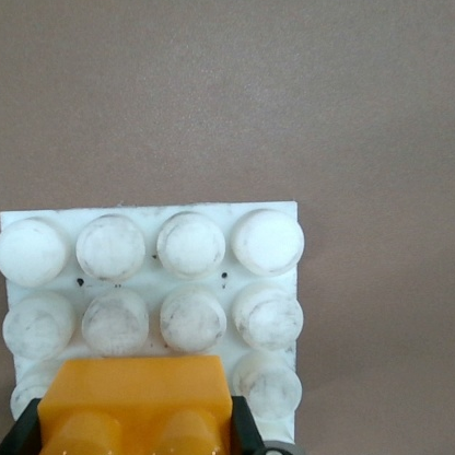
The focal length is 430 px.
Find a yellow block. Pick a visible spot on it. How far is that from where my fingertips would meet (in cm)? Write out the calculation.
Where the fingertips would meet: pixel (139, 415), depth: about 16.4 cm
Yellow block: pixel (127, 422), depth: about 13.5 cm
Forward = object depth - fingertip depth = 13.5 - 16.4 = -2.9 cm
Right of the fingertips: about -0.2 cm
Down from the fingertips: about -0.9 cm
Total distance = sqrt(forward^2 + right^2 + down^2) = sqrt((-2.9)^2 + (-0.2)^2 + (-0.9)^2) = 3.0 cm
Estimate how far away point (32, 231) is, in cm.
16.1
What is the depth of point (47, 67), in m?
0.173
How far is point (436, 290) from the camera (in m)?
0.193
